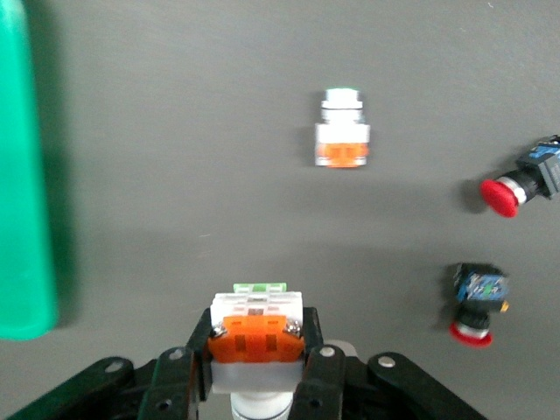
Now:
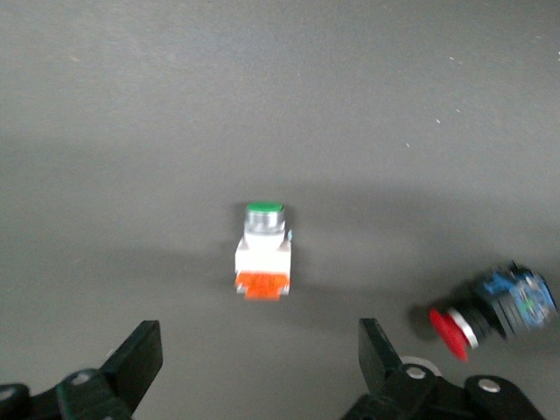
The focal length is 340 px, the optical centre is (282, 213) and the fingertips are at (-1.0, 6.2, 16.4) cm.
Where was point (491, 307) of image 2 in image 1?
[538, 170]
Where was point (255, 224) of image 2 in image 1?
[334, 101]
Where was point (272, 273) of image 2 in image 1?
[350, 145]
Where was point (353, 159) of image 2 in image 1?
[415, 45]
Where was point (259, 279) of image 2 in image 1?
[338, 151]
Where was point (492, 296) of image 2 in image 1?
[539, 159]
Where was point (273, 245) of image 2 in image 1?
[352, 117]
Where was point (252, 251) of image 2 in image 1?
[332, 125]
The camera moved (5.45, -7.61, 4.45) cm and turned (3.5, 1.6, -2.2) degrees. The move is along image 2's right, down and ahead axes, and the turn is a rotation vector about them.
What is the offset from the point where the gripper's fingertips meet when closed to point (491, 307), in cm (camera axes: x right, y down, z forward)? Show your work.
In image 1: (538, 170)
Lens distortion: small
With the camera's turn undone = (538, 170) rotated by (-3.5, -1.6, 2.2) degrees = (523, 201)
Disparity in y = 201 - 307 = -106 px
Pixels from centre = 201 - 213 = -12 px
Depth = (focal length * move down - pixels from centre * move ahead) / disparity = (340 * (-7.61) - (-12) * 4.45) / (-106) = (-2587.4 - (-53.4)) / (-106) = -2534 / (-106) = 23.9 cm
Right of the camera ~ 14.8 cm
Down from the camera ~ 6.7 cm
Offset = (right, down, depth) - fingertips = (14.8, 6.7, 23.9) - (-1.0, 6.2, 16.4) = (15.8, 0.5, 7.5) cm
Between the fingers? no
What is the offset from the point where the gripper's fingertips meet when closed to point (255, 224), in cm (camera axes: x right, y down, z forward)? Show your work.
In image 1: (334, 101)
Lens distortion: small
With the camera's turn undone = (334, 101) rotated by (-3.5, -1.6, 2.2) degrees = (327, 126)
Disparity in y = 126 - 224 = -98 px
Pixels from centre = 126 - 213 = -87 px
Depth = (focal length * move down - pixels from centre * move ahead) / disparity = (340 * (-7.61) - (-87) * 4.45) / (-98) = (-2587.4 - (-387.15)) / (-98) = -2200.25 / (-98) = 22.5 cm
Right of the camera = (x - centre x) * depth / focal length = (255 - 282) * 22.5 / 340 = -1.8 cm
Down from the camera = (y - centre y) * depth / focal length = (224 - 213) * 22.5 / 340 = 0.7 cm
Offset = (right, down, depth) - fingertips = (-1.8, 0.7, 22.5) - (-1.0, 6.2, 16.4) = (-0.8, -5.5, 6.1) cm
Between the fingers? no
